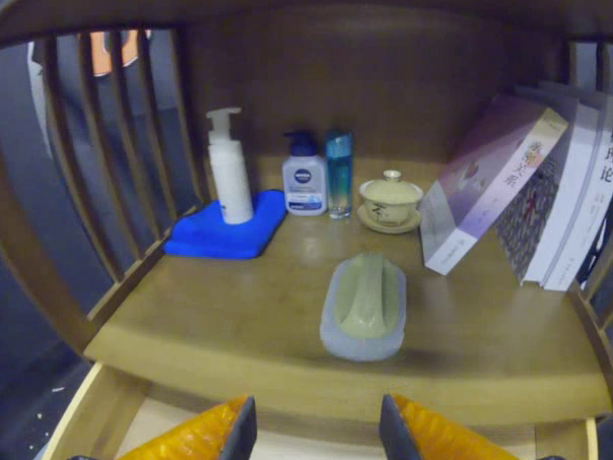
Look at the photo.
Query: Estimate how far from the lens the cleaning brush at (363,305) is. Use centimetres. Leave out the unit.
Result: 24.5
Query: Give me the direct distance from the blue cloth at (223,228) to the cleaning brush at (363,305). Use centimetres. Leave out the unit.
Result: 24.9
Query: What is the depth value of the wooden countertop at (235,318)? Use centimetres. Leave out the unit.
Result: 30.5
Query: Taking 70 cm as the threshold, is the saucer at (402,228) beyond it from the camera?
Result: no
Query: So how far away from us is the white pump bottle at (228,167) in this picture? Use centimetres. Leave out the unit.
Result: 42.0
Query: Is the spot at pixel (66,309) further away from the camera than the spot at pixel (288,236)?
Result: no
